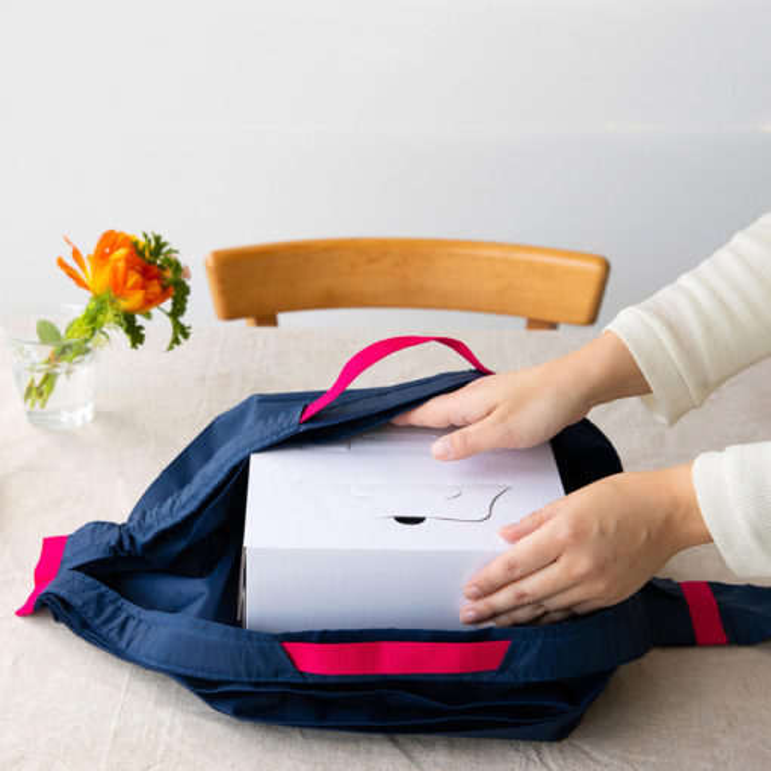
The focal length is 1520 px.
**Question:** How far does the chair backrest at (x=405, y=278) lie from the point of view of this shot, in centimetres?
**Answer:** Around 152.9 centimetres

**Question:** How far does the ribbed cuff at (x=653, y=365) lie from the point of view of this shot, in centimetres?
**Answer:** Around 110.1 centimetres

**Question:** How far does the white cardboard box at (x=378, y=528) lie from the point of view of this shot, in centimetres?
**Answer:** Around 96.8 centimetres

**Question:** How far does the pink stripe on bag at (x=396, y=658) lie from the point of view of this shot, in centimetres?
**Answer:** Around 95.2 centimetres

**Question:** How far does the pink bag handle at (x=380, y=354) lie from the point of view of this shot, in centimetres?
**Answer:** Around 105.9 centimetres

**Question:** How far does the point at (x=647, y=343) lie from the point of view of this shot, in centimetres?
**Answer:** Around 110.2 centimetres

